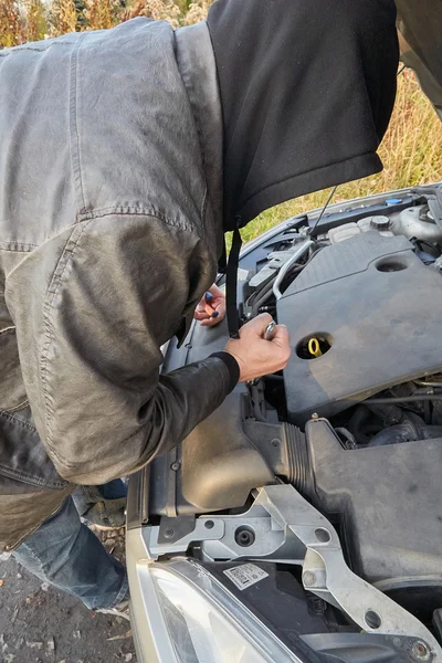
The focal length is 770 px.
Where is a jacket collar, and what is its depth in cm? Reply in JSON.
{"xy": [203, 116], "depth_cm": 94.6}
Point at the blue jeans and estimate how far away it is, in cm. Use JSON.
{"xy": [74, 559], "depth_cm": 150.0}
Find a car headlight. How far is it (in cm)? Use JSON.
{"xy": [209, 619], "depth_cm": 102.1}
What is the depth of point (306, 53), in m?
0.907
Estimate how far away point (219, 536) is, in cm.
116.8
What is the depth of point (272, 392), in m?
1.481
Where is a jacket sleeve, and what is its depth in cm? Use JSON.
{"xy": [116, 346], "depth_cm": 91.5}
